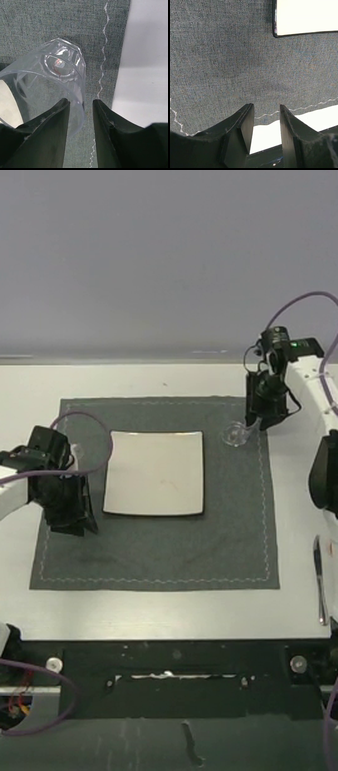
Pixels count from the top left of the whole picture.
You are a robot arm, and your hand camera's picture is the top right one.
Q1. Tell me the gap between the fingertips and the plate seen at x=328, y=16.
A1. approx. 11.8 centimeters

Q2. Straight-line distance, gripper fingertips to the placemat seen at x=224, y=55?
A2. approx. 7.1 centimeters

